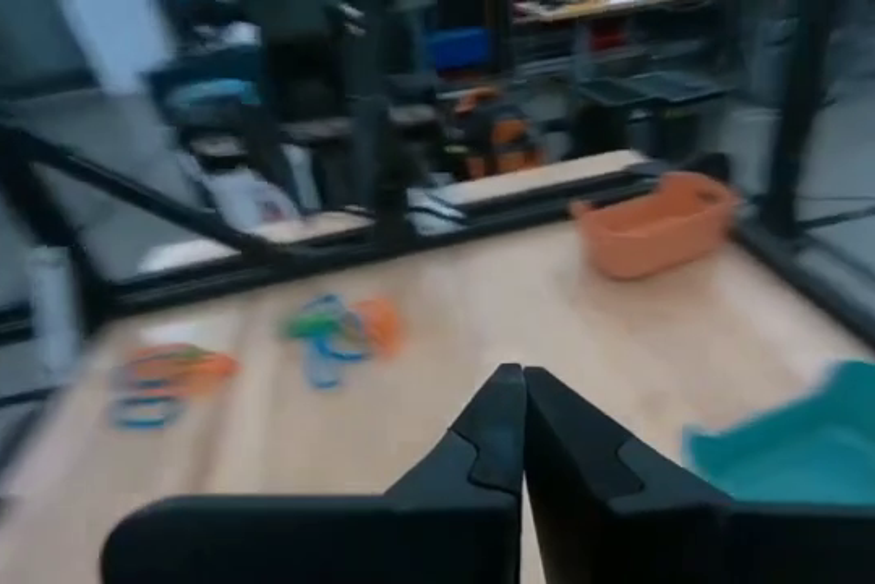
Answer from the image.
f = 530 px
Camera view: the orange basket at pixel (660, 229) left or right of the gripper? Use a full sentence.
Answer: With the gripper as reference, the orange basket at pixel (660, 229) sits to the right.
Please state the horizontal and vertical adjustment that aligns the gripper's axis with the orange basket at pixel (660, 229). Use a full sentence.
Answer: The sideways and vertical offset from the gripper's axis to the orange basket at pixel (660, 229) is 16.7 centimeters right and 6.6 centimeters down.
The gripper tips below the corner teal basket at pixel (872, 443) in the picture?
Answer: No.
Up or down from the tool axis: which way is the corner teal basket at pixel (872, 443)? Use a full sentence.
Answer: In the tool frame, pointing straight at the corner teal basket at pixel (872, 443) requires the gripper to move down.
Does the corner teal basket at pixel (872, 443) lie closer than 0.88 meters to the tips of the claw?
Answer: Yes.
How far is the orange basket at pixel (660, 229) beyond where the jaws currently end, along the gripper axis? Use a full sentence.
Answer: Projected onto the approach axis, the distance from the fingertips to the orange basket at pixel (660, 229) comes to 40.8 centimeters.
